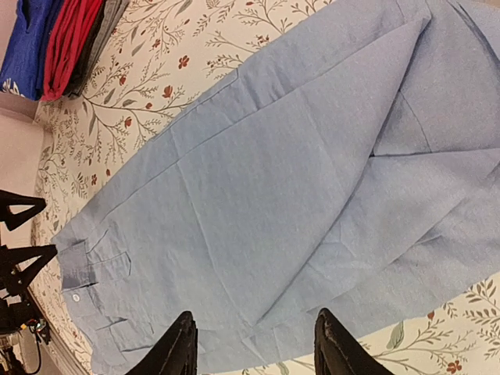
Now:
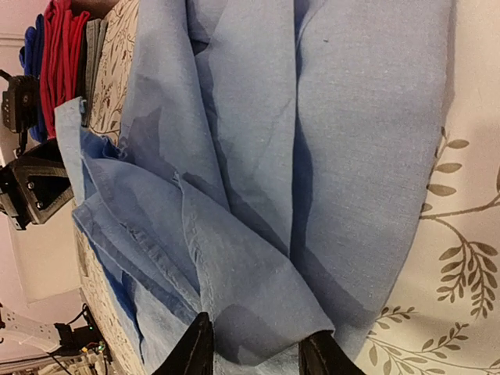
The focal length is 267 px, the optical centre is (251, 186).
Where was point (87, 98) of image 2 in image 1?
[87, 68]
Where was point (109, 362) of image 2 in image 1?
[46, 342]
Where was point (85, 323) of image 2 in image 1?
[22, 299]
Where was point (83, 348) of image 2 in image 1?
[23, 325]
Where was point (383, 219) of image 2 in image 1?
[377, 205]
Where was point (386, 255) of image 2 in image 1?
[376, 223]
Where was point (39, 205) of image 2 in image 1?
moved
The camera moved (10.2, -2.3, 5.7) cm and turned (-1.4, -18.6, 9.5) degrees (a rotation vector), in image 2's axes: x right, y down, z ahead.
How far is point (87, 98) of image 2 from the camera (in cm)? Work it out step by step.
In image 1: (87, 68)
Lens distortion: too large to triangulate
Depth ≈ 38.5 cm
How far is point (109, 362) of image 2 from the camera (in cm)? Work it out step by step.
In image 1: (46, 342)
Lens distortion: too large to triangulate
Depth ≈ 52.4 cm
